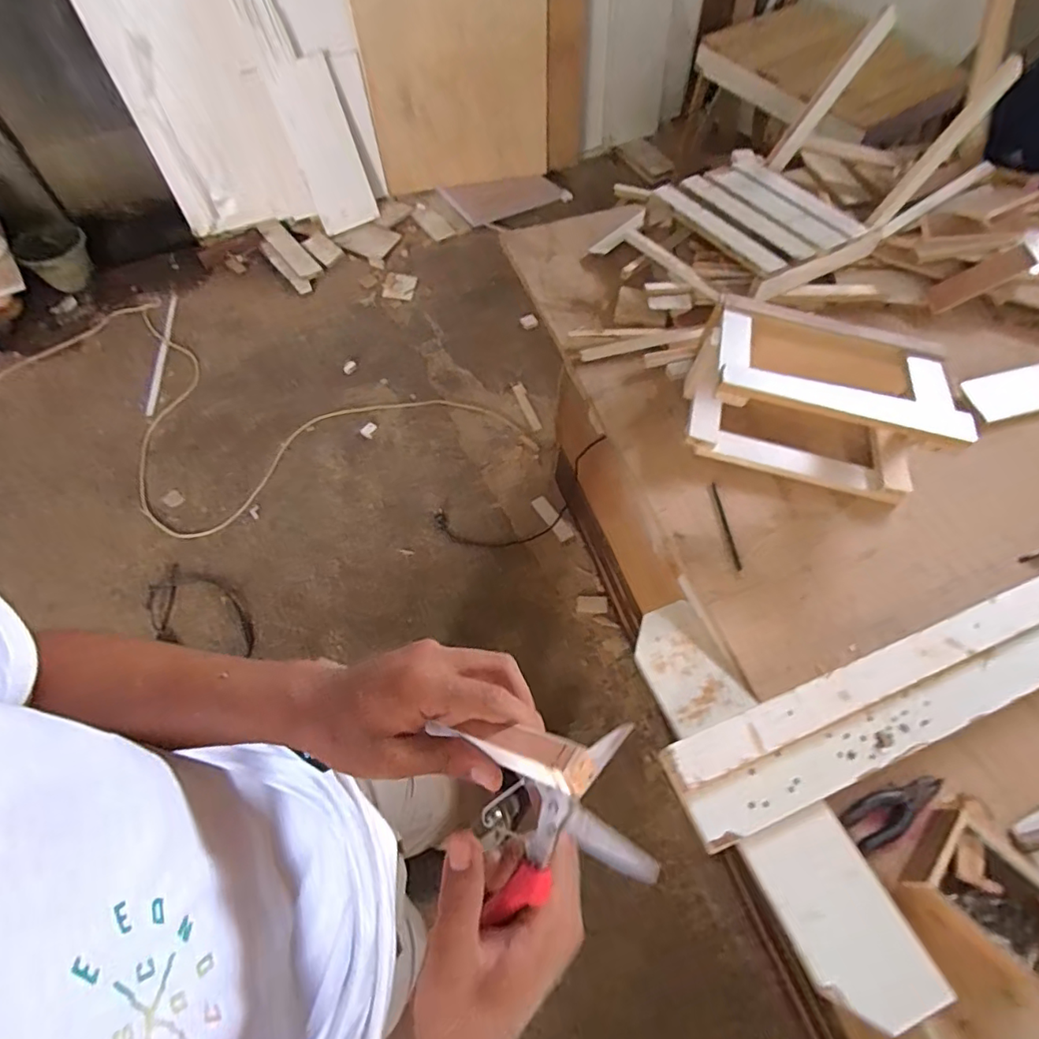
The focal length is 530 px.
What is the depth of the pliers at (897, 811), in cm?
65.1
